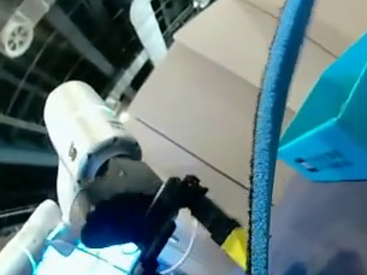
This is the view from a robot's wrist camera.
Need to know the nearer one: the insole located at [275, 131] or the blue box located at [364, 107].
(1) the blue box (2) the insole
2
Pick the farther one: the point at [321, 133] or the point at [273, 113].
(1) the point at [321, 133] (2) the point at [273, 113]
1
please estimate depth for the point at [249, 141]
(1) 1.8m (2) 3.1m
1
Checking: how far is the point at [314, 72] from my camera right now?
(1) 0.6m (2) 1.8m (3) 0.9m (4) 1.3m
2
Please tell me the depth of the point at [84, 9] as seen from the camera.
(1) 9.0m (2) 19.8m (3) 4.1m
3
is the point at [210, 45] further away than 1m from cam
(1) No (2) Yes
2
